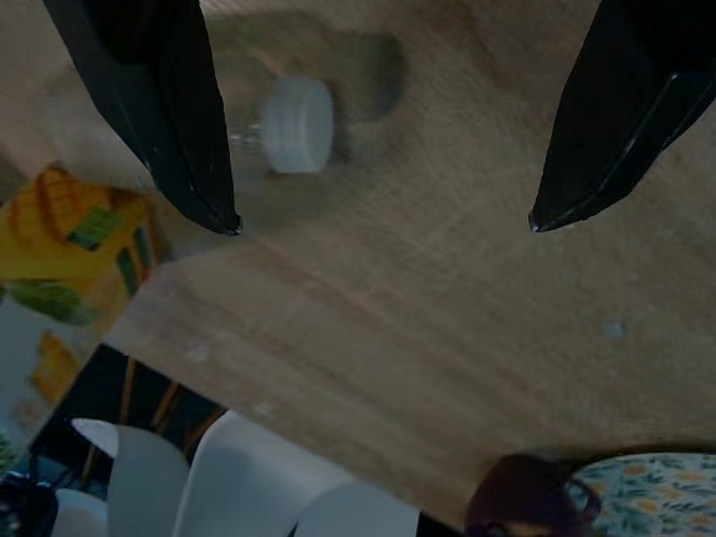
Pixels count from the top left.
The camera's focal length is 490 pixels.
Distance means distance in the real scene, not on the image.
d(the spot at pixel (426, 80), the spot at pixel (496, 475)) - 13.1 in.
farther target (the spot at pixel (514, 72), the spot at pixel (644, 276)) - The spot at pixel (644, 276).
distant one of the spot at pixel (259, 379), the spot at pixel (426, 80) - The spot at pixel (259, 379).
distance from camera to the spot at pixel (415, 315) - 12.6 in.
which nearer the spot at pixel (496, 475) or the spot at pixel (429, 286) - The spot at pixel (429, 286).
